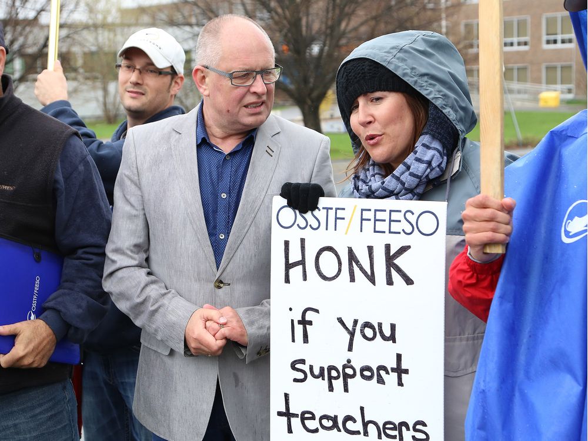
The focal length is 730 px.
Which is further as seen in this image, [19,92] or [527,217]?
[19,92]

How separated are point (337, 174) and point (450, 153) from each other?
656 inches

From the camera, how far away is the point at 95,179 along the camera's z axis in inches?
111

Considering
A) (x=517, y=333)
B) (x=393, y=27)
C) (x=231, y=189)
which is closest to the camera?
(x=517, y=333)

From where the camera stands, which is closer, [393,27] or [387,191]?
[387,191]

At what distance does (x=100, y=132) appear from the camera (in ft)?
106

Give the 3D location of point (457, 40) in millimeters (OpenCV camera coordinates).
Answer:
(5142, -5641, 22938)

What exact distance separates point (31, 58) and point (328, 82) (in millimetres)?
7736

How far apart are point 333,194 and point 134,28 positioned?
26.3 m

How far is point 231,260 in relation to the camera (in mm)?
2701

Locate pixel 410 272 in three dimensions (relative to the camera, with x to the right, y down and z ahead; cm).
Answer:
(35, 16, 222)

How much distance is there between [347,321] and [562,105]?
158 ft

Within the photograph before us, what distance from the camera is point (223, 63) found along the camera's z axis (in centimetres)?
279

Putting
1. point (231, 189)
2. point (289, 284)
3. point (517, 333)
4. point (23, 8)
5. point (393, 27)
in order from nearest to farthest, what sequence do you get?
point (517, 333)
point (289, 284)
point (231, 189)
point (23, 8)
point (393, 27)

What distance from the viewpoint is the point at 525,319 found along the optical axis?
180cm

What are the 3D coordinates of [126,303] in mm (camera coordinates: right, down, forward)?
(-621, 305, 2701)

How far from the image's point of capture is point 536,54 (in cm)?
5284

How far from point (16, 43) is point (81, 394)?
49.8 ft

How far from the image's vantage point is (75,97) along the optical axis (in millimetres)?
38156

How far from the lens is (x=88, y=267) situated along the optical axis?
2.80 meters

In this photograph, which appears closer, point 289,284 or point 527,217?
point 527,217

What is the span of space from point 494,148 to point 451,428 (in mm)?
983

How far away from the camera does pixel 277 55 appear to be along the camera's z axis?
19.3m
